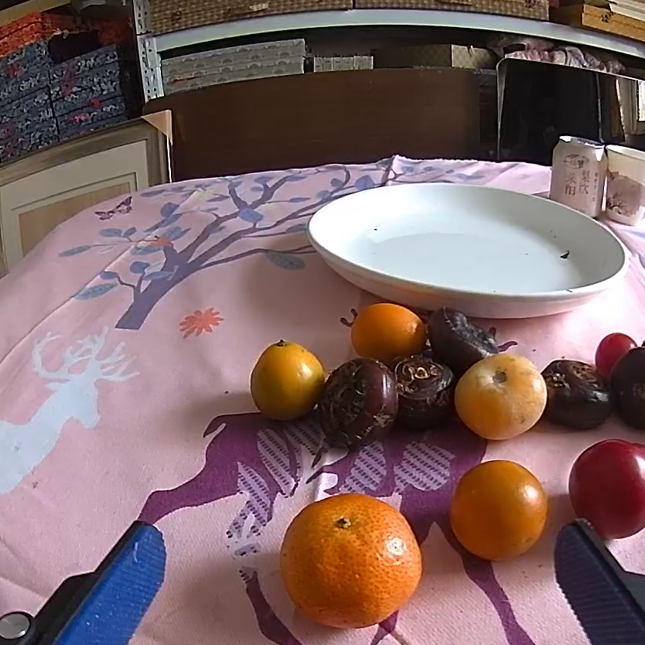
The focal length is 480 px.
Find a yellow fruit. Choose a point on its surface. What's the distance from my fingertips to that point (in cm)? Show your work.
Where the fingertips would meet: at (357, 518), depth ~ 13.1 cm
Yellow fruit: at (285, 382), depth ~ 22.1 cm
Forward = object depth - fingertip depth = 22.1 - 13.1 = 9.0 cm
Right of the fingertips ~ -3.4 cm
Down from the fingertips ~ -4.0 cm
Distance = sqrt(forward**2 + right**2 + down**2) = sqrt(9.0**2 + (-3.4)**2 + (-4.0)**2) = 10.4 cm
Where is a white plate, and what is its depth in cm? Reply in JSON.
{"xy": [482, 253], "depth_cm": 38.1}
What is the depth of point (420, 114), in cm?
108.0
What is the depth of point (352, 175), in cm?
58.0
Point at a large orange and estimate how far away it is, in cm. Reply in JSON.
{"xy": [349, 556], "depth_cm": 13.8}
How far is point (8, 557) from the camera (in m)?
0.17
